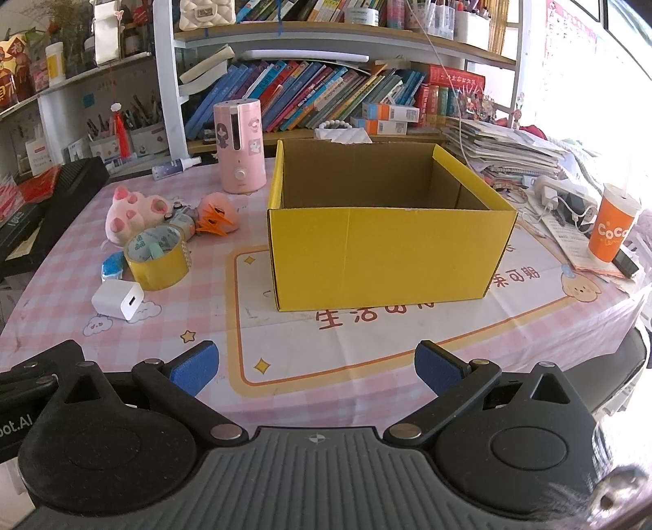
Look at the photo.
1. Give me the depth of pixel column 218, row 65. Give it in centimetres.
around 56.3 centimetres
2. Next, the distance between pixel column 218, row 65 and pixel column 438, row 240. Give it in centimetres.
around 63.4 centimetres
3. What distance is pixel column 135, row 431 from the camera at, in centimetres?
around 5.0 centimetres
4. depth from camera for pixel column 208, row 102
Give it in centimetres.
around 64.6 centimetres
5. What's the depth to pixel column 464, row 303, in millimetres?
around 318 millimetres
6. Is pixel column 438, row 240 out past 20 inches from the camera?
no
